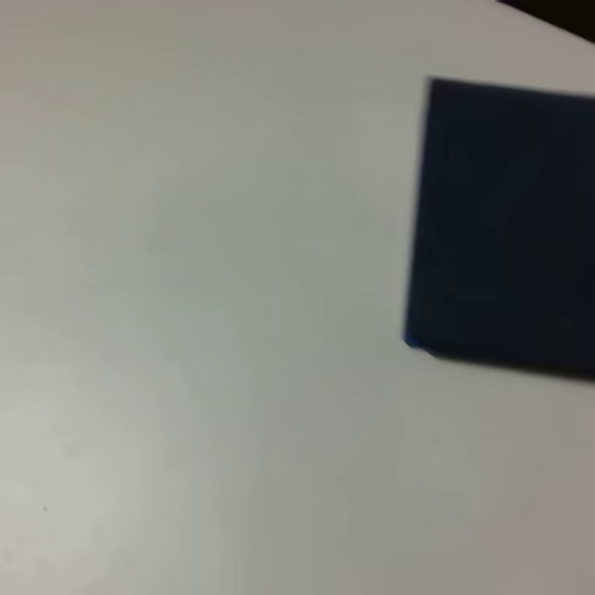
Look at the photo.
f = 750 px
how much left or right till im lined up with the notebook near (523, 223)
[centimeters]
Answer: right by 13.5 centimeters
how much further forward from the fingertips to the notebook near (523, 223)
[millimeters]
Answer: 279 millimeters
